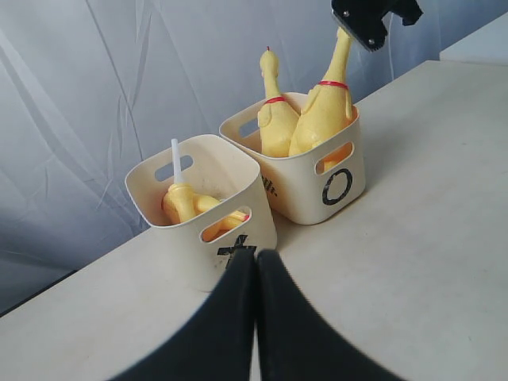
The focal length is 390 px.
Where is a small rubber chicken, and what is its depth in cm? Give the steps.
Position in the image: (327, 110)
Endpoints: (310, 89), (351, 107)
Span in pixels = sqrt((351 - 310)**2 + (107 - 89)**2) = 45 px
True span ~ 6.9 cm
Depth = focal length * true span / span in pixels = 390 * 6.9 / 45 = 59.8 cm
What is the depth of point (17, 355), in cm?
60.1
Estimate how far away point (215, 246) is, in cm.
54.1
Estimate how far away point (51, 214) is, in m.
0.85
